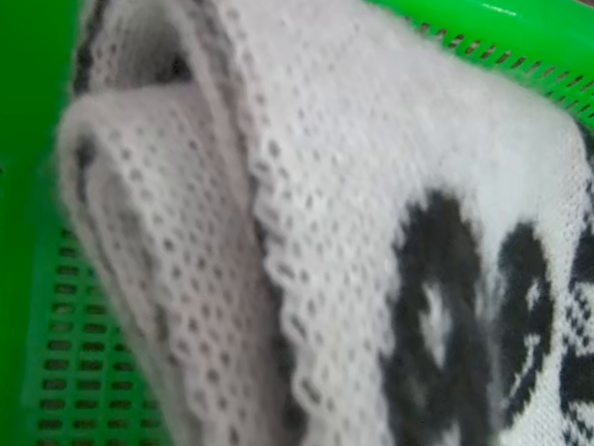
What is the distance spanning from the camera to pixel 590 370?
180 mm

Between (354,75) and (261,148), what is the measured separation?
24 mm

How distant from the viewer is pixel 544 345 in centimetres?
16.8

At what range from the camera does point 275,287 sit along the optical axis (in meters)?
0.064

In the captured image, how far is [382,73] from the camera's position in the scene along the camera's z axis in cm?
8.8

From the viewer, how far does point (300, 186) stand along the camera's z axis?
6.9 centimetres

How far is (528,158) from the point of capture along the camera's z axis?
0.144 m

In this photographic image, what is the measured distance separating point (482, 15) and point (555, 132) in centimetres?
4.3

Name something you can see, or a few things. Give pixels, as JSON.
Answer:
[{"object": "scarf", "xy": [412, 285]}]

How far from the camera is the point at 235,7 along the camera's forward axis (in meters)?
0.073

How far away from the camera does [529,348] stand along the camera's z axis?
161 mm

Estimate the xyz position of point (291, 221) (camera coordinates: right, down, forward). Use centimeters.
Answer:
(-0.1, 0.0, 6.6)

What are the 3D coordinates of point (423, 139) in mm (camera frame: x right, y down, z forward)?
(22, -13, 90)

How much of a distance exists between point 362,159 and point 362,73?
15mm

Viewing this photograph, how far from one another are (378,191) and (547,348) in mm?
126
